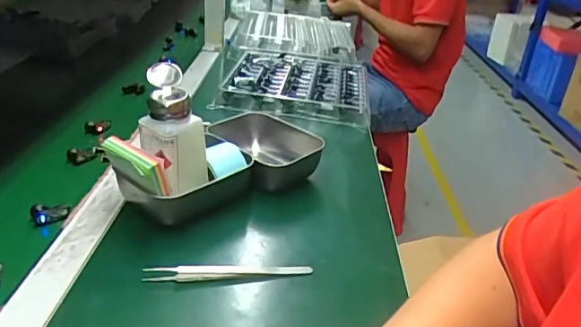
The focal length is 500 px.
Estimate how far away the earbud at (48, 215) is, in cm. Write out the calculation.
Edge pixels: (29, 210), (71, 210)
True span across the view ≈ 4.2 cm
Apparent span = 71 - 29 = 42 px
Distance = focal length · true span / apparent span = 500 · 4.2 / 42 = 50.0 cm
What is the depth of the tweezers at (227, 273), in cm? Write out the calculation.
Edge pixels: (142, 278), (313, 270)
True span across the view ≈ 15.8 cm
Apparent span = √((313 - 142)² + (278 - 270)²) = 171 px
Distance = focal length · true span / apparent span = 500 · 15.8 / 171 = 46.2 cm
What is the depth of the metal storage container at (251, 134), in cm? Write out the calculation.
Edge pixels: (123, 198), (317, 135)
True span across the view ≈ 23.8 cm
Apparent span = √((317 - 123)² + (198 - 135)²) = 204 px
Distance = focal length · true span / apparent span = 500 · 23.8 / 204 = 58.3 cm
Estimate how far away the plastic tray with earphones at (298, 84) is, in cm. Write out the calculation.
Edge pixels: (222, 80), (368, 98)
True span across the view ≈ 27.7 cm
Apparent span = √((368 - 222)² + (98 - 80)²) = 147 px
Distance = focal length · true span / apparent span = 500 · 27.7 / 147 = 94.2 cm
